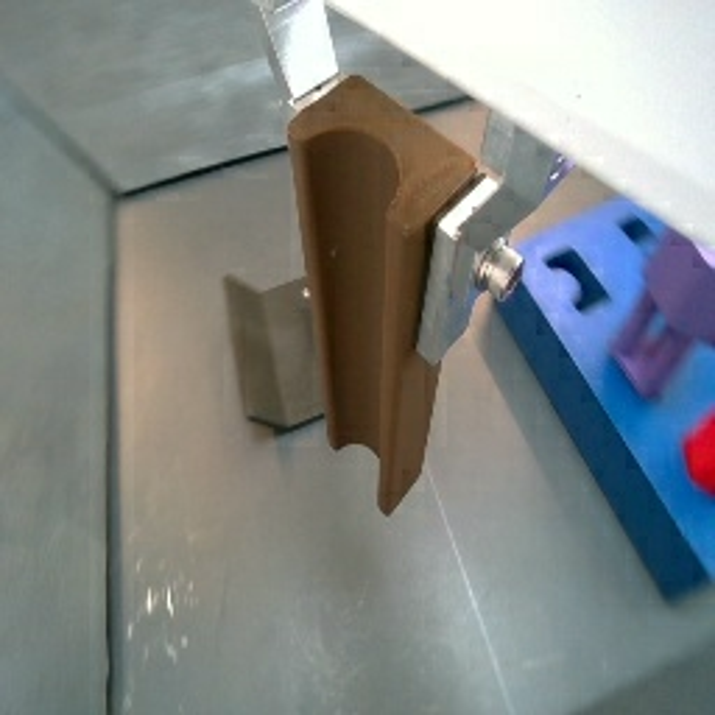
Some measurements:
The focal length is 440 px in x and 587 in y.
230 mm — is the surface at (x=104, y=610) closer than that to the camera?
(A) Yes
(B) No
(B) No
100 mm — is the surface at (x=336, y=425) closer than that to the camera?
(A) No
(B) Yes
(A) No
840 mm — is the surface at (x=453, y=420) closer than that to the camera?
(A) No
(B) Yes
(B) Yes
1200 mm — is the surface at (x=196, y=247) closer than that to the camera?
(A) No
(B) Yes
(B) Yes
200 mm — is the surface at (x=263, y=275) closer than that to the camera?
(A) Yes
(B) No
(B) No
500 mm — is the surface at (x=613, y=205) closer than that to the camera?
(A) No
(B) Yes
(B) Yes
